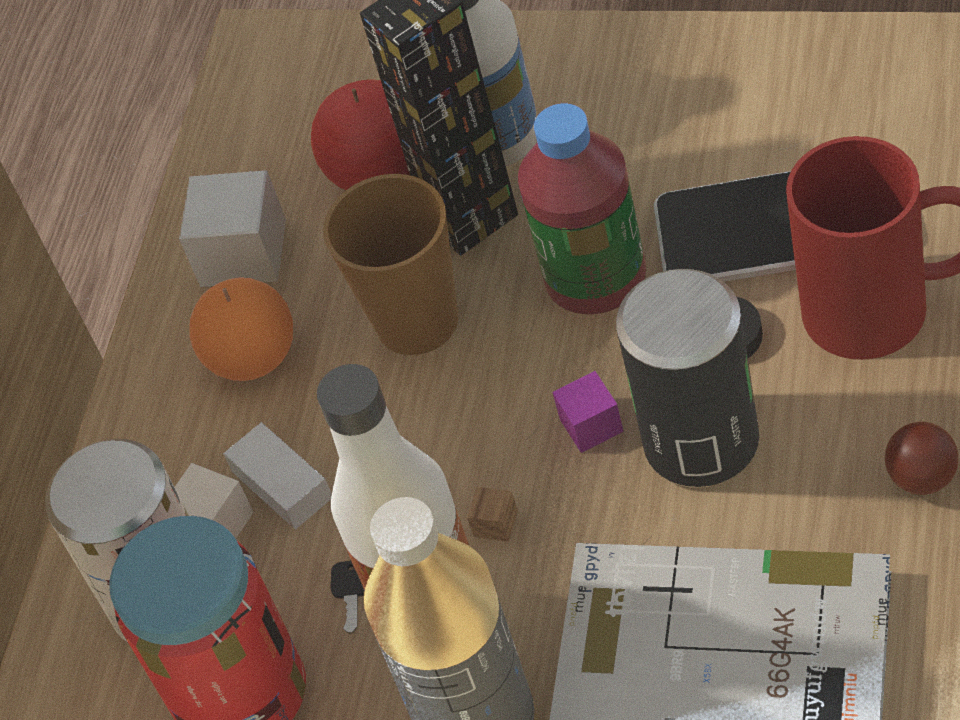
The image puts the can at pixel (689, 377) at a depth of 1.25 m.
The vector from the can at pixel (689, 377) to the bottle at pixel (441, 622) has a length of 0.21 m.
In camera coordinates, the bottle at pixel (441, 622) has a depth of 1.14 m.
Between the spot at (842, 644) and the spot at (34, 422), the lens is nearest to the spot at (842, 644).
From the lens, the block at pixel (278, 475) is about 1.37 m away.
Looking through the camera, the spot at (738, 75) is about 1.52 m away.
